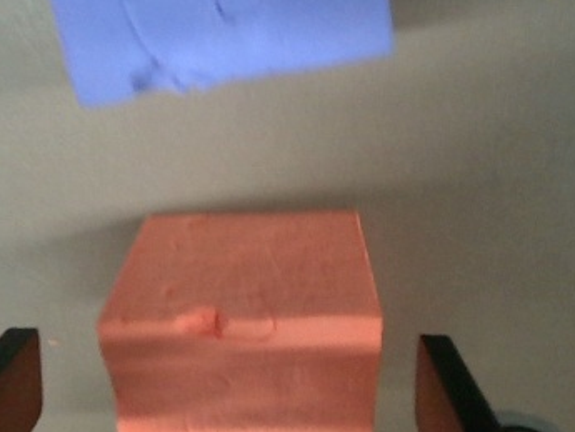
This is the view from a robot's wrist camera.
- Is the block at (240, 327) less than 20 millimetres from where the fingers end?
- no
